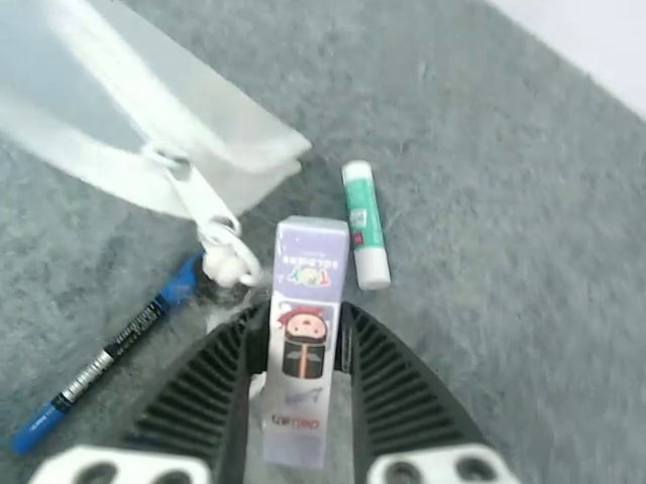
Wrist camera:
camera to the green glue stick located at <364, 236> distance pls
(in millimeters) Number only.
=> 284
camera to the spot at <556, 109> distance pls
(in millimeters) Number only.
=> 357
camera to the small printed box located at <311, 264> distance pls
(in millimeters) Number only.
=> 118
camera to the spot at <341, 461> distance pls
(in millimeters) Number only.
=> 241
